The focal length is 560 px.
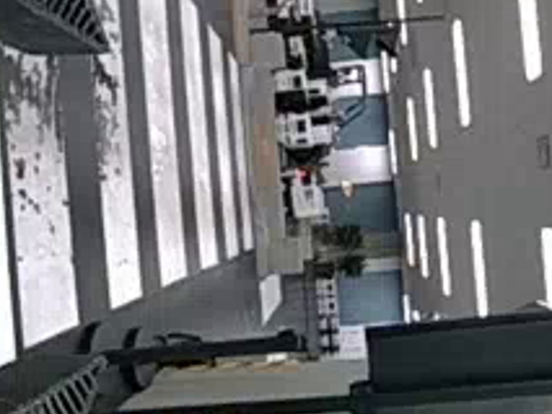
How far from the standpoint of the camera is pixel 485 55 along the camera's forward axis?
562.5cm

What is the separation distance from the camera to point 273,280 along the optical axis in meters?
8.302

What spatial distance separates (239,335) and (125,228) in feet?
9.571

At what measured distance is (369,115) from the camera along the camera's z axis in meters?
12.771

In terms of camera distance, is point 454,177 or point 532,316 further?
point 454,177

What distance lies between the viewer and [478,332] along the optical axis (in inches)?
67.54

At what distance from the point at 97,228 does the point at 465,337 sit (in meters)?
1.705

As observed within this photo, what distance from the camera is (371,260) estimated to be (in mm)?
12826

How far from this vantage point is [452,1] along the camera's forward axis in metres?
6.856

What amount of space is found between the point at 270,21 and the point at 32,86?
5912mm

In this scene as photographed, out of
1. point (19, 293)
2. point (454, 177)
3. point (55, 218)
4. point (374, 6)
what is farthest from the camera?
point (374, 6)

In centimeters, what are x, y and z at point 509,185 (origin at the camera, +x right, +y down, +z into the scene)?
(221.3, -20.9, 519.2)

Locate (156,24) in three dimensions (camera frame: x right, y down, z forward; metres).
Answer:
(-0.789, -1.220, 3.774)

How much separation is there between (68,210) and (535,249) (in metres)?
3.729

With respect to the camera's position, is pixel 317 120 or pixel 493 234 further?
pixel 317 120

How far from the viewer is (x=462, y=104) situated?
664.2 centimetres

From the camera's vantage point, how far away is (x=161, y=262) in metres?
3.468

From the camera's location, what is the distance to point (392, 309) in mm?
12686

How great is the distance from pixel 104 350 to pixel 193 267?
1.627 m

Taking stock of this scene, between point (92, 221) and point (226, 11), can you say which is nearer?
point (92, 221)

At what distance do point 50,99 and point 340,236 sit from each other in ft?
36.004

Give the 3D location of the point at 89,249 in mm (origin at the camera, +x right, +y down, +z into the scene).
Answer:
(-822, 190, 2531)

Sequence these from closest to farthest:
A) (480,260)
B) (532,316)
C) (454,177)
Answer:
(532,316) → (480,260) → (454,177)
